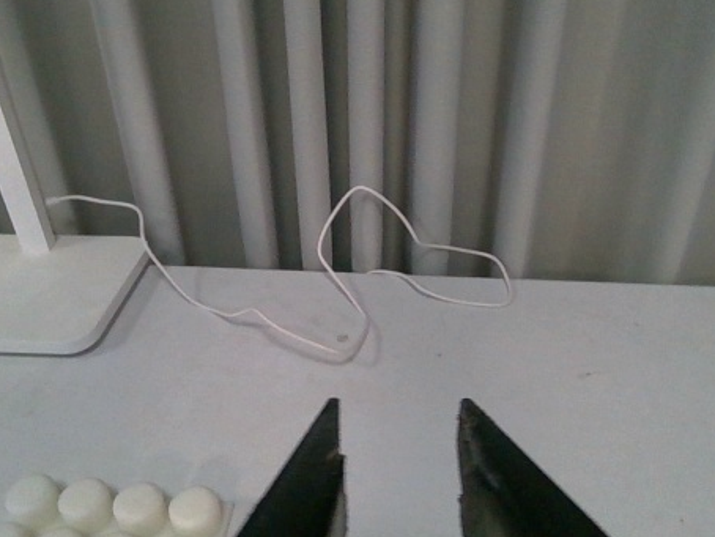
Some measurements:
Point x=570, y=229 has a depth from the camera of 0.58 metres.
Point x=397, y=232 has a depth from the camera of 0.57 metres.
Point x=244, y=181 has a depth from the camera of 0.57 metres.
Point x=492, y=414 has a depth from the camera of 0.42 metres.
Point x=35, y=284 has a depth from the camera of 0.54 metres.
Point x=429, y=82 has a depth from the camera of 0.49 metres.
